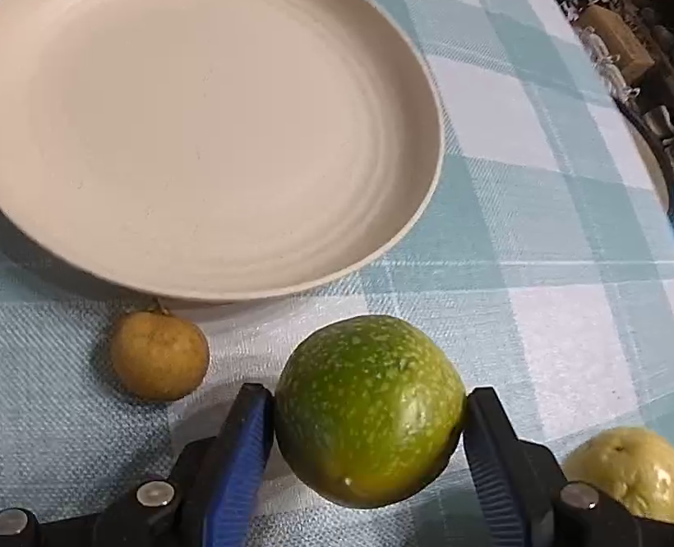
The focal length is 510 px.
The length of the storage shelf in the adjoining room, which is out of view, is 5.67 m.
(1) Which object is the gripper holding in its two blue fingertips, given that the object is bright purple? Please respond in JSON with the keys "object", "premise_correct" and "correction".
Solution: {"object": "round fruit", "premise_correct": false, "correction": "The fruit between the gripper fingers is green with some yellow, not bright purple."}
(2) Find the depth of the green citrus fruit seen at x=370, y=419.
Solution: Approximately 10.7 centimeters
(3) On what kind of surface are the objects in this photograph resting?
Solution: The objects are resting on a surface covered with a checked cloth.
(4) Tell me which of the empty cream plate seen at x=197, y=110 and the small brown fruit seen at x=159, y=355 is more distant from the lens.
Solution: The empty cream plate
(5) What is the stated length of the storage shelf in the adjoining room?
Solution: The stated length of the storage shelf is 5.67 m.
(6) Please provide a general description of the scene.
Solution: A two-fingered gripper is positioned around a round green fruit above a table covered with a teal and white checked cloth. An empty cream plate lies beyond it, with a small brown fruit to the left and a pale yellow fruit partly visible at the lower right. Some cluttered items can be seen in the background at the upper right.
